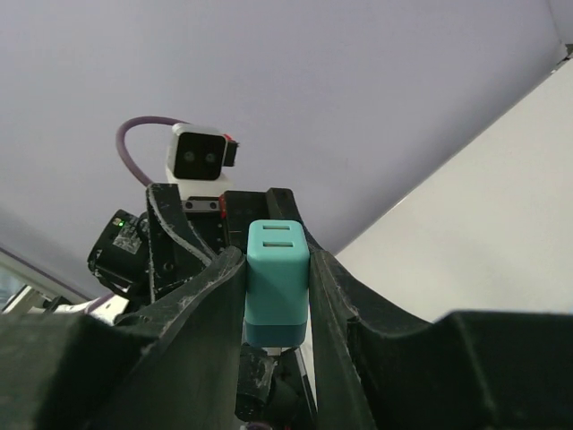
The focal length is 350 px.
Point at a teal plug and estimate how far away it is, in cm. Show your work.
Position in the image: (277, 248)
Endpoints: (275, 346), (279, 220)
Size in pixels = √((279 − 275)² + (346 − 220)²) = 126 px
Actual size ≈ 5.5 cm
Depth = focal length × actual size / size in pixels = 350 × 5.5 / 126 = 15.3 cm
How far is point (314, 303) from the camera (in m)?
0.09
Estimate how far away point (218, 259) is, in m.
0.12
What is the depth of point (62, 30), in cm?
52.7
